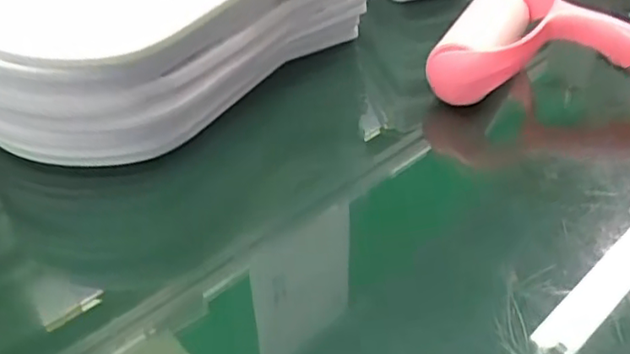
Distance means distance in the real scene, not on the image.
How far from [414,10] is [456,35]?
0.120 metres

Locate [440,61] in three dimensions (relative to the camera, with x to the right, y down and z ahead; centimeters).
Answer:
(7.7, -7.1, 38.6)

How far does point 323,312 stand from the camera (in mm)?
1183

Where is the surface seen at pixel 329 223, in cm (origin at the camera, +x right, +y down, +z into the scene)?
(2.5, 7.9, 108.6)

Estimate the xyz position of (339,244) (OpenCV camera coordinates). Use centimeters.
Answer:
(4.5, 12.2, 115.7)

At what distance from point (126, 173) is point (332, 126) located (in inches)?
7.47

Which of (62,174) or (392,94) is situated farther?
(392,94)

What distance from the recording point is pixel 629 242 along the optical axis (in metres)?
1.334

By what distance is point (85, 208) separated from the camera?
1.244 ft

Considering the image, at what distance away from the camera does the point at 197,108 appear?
1.234 ft

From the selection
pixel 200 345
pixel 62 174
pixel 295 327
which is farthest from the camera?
pixel 295 327

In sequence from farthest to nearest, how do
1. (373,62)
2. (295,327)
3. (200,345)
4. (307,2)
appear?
(295,327), (200,345), (373,62), (307,2)

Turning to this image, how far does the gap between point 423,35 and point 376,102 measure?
75 mm

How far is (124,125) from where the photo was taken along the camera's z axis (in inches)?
13.37

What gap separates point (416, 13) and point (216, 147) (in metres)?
0.230

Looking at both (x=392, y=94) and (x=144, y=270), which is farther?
(x=392, y=94)

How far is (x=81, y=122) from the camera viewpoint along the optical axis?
334 mm

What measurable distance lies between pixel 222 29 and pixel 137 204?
0.371 ft

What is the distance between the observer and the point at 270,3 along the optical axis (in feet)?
1.330

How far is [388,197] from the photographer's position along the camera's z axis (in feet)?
3.991

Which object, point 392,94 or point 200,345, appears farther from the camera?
point 200,345

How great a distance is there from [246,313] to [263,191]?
558 mm

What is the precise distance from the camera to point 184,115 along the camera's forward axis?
368 mm
